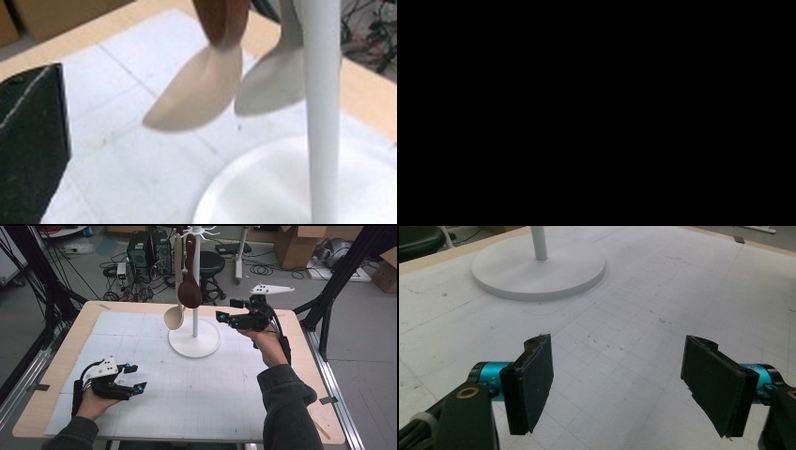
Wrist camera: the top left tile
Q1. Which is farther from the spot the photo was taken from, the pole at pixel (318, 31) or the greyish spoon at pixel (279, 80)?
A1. the greyish spoon

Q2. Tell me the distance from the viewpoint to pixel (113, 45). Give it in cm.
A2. 61.7 centimeters

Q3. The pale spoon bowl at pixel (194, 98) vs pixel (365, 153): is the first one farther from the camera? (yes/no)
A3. no

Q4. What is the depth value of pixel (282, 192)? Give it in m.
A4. 0.385 meters

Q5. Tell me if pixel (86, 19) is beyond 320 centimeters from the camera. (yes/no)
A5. no

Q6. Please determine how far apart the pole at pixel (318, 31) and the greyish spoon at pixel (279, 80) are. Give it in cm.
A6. 8.8 centimeters

